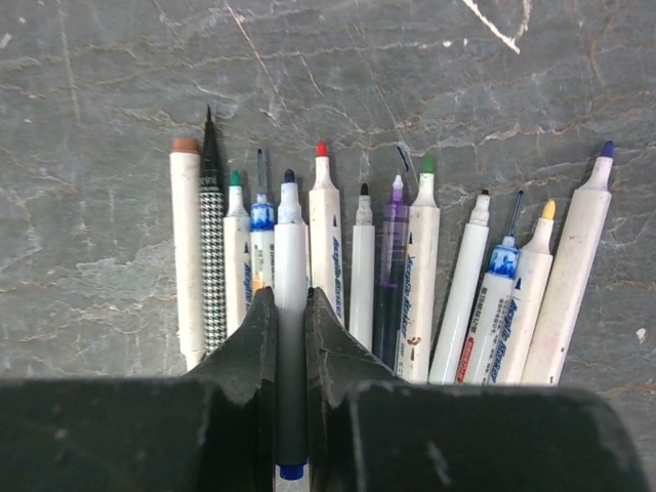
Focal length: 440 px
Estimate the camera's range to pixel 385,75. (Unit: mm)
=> 186
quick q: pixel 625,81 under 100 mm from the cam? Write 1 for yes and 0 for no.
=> 0
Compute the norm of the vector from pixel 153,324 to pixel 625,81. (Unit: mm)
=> 220
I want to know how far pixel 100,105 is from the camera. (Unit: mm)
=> 198
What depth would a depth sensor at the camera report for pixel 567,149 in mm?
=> 181
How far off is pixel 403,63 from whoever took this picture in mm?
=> 186
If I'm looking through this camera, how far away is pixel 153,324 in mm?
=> 198
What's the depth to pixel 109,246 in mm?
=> 199
